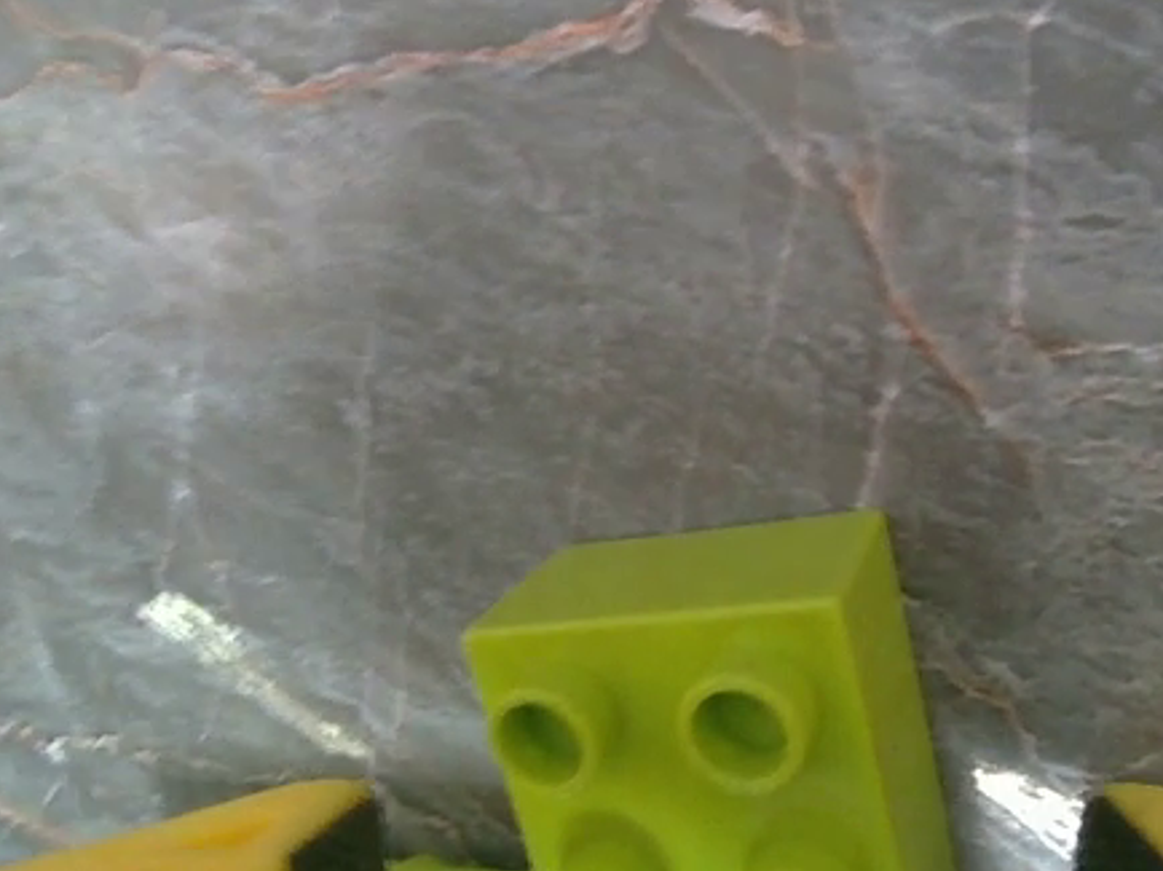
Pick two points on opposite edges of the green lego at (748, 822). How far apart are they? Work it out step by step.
Real size ≈ 3.4 cm
Endpoints: (534, 867), (935, 783)
Size in pixels = √((935 - 534)² + (867 - 783)²) = 410 px
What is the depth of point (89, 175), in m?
0.106
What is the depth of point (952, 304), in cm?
8.3
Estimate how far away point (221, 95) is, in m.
0.098
